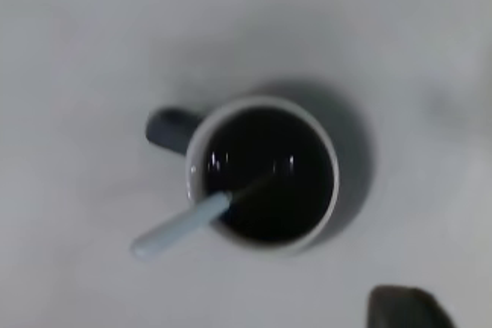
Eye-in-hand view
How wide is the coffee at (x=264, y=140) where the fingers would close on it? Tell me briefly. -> 68 mm or so.
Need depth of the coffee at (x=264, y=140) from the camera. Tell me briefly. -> Its depth is about 500 mm.
